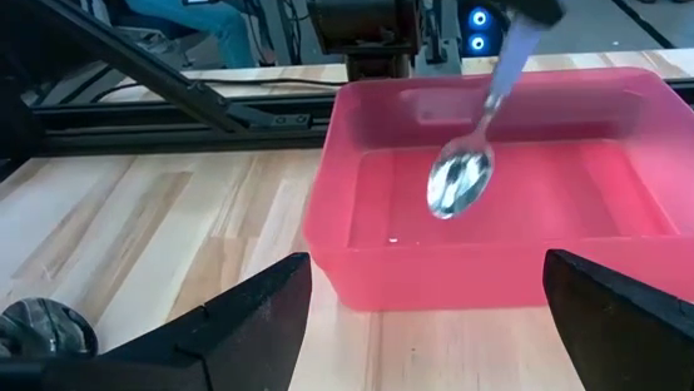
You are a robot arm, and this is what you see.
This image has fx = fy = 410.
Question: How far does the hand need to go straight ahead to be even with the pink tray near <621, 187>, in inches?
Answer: Around 8 inches

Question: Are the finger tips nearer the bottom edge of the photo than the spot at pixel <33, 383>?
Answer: No

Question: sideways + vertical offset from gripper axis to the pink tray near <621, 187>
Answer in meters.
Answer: 0.16 meters to the right / 0.05 meters down

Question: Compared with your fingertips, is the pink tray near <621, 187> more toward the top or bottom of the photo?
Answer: Top

